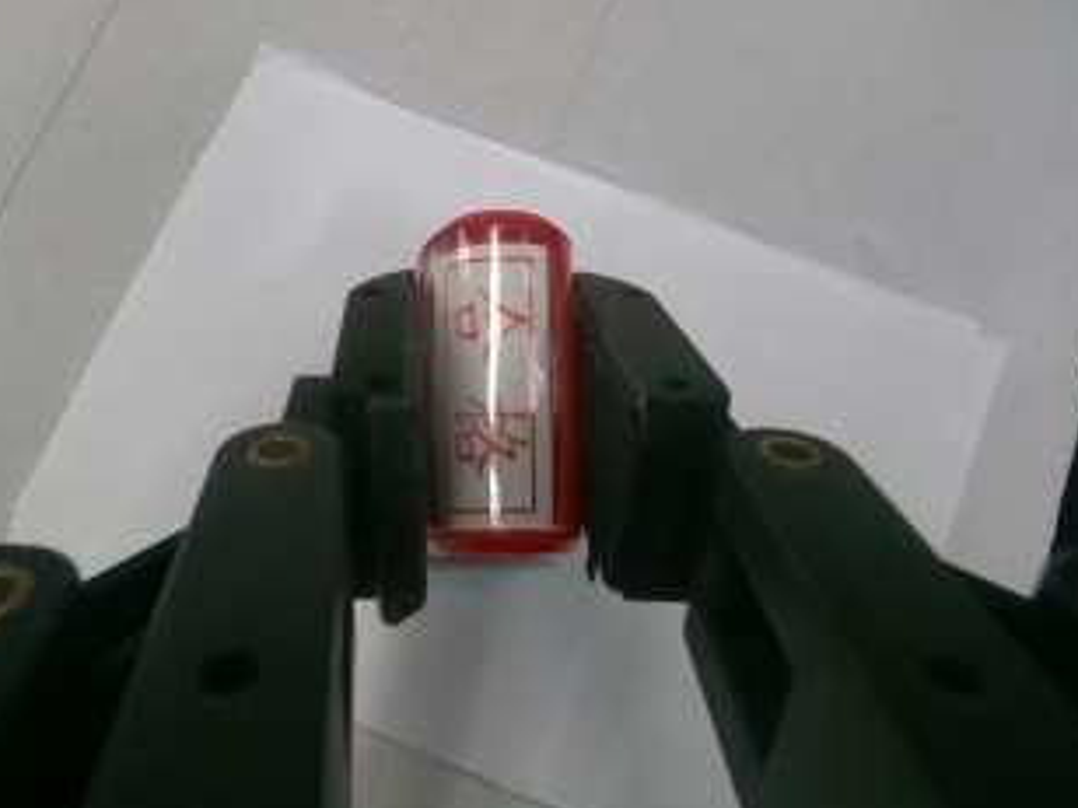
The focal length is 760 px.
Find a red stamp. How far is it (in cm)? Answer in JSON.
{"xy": [498, 397], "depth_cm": 10.1}
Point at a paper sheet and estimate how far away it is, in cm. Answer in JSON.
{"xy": [747, 344], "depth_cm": 13.9}
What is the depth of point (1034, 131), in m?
0.151
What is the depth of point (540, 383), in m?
0.102
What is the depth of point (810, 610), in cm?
6.1
